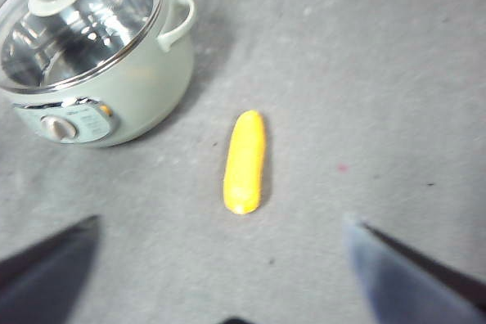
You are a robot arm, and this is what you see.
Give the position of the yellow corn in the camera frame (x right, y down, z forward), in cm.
[1.4, 2.6, 40.6]
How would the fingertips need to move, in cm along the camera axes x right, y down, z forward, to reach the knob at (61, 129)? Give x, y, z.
[-19.4, -5.3, 29.3]
